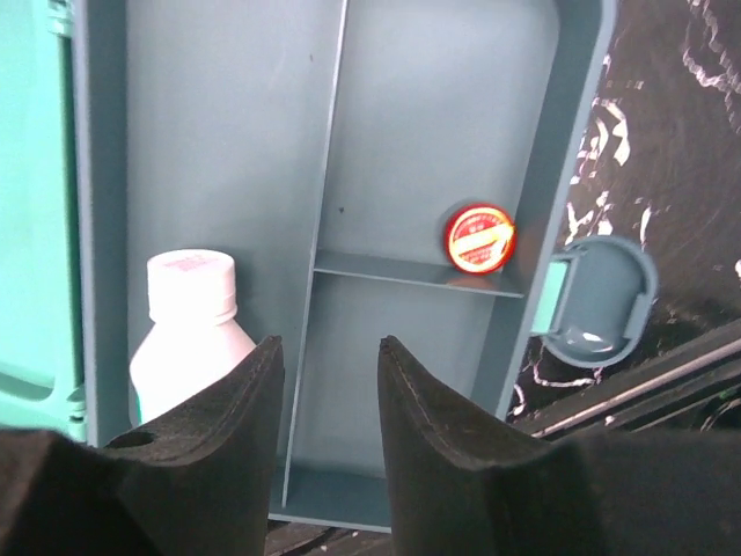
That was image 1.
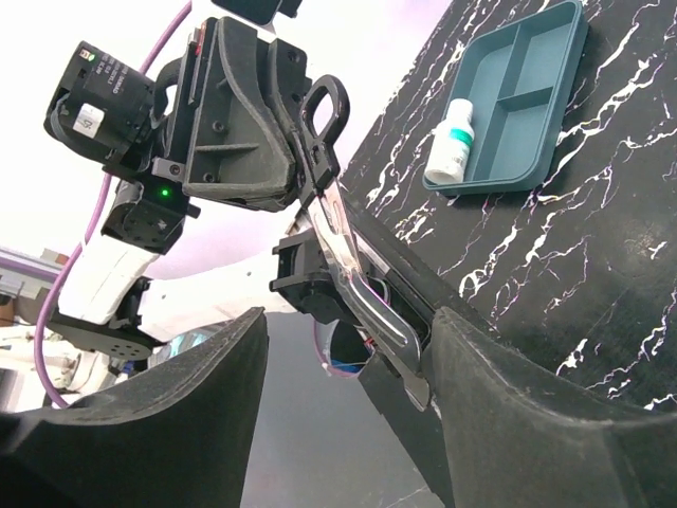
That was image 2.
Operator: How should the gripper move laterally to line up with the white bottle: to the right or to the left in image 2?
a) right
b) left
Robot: a
